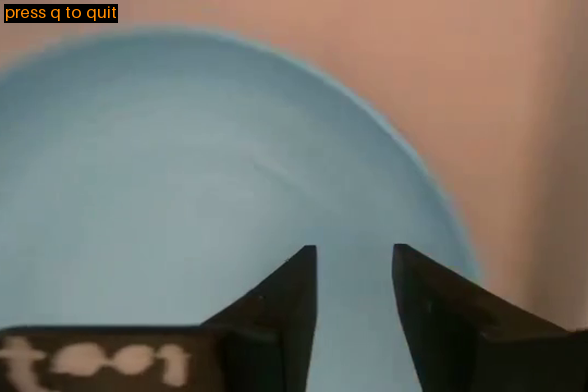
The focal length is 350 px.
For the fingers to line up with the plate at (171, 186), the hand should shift 8.2 centimeters to the left.
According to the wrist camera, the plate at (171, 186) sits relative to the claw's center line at 0.5 centimeters up.
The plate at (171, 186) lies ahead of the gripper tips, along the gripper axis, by 5.9 centimeters.
